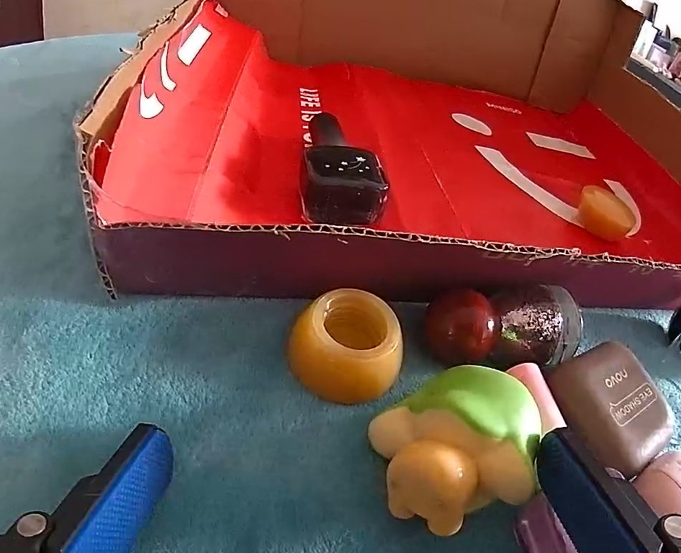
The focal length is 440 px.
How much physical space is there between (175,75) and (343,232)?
0.492ft

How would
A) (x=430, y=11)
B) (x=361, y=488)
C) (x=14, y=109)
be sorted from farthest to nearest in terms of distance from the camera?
(x=430, y=11) > (x=14, y=109) > (x=361, y=488)

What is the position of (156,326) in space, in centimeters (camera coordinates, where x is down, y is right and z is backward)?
(1.6, -6.1, -13.7)

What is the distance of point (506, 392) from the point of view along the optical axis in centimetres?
10.3

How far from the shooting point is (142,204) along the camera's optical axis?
0.471 feet

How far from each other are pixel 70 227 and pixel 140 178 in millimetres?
46

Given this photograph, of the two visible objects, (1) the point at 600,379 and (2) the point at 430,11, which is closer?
(1) the point at 600,379

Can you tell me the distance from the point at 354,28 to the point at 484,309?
274 millimetres

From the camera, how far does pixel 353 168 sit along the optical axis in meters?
0.181

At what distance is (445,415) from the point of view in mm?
98

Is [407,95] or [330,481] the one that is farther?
[407,95]

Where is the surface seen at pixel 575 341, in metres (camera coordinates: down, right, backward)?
(0.022, 0.083, -0.140)

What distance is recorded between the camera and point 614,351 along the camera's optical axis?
0.140 meters

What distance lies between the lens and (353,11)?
30.4cm

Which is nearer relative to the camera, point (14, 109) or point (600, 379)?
point (600, 379)

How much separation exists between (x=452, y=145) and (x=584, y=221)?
92 mm

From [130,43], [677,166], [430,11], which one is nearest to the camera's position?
[677,166]

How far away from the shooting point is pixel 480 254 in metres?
0.132

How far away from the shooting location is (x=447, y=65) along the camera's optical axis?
1.122 ft

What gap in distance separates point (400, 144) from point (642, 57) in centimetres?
155.1

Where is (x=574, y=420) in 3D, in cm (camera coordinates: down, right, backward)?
(4.5, 7.5, -12.3)

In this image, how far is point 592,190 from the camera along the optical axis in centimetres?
22.6

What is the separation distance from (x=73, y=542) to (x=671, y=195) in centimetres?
37.9
